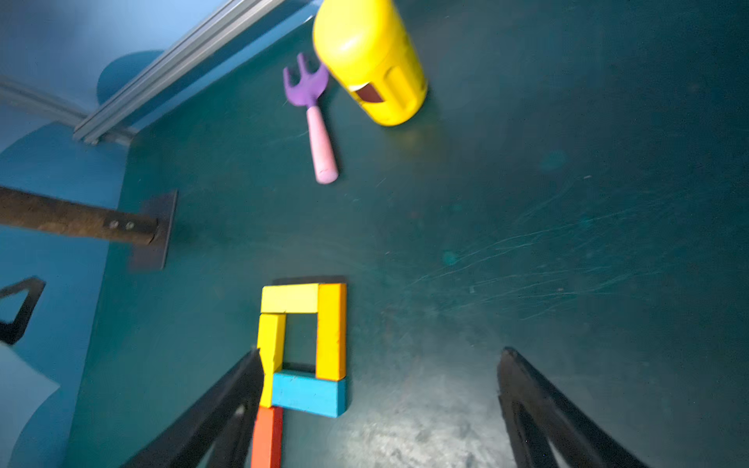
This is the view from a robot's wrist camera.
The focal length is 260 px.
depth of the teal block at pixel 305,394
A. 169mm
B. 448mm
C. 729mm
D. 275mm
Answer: D.
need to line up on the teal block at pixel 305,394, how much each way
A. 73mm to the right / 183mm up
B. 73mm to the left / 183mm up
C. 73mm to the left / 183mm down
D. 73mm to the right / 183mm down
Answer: C.
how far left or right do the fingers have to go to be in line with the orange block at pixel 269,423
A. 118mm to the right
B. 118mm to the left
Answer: B.
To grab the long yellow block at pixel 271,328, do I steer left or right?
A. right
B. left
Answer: B.
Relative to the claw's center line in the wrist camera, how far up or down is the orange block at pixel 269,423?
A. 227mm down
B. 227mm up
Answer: A.
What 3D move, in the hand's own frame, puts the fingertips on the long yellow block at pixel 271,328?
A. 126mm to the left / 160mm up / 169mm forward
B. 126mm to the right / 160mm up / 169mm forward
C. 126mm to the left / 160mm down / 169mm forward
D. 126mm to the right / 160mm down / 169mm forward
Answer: C.
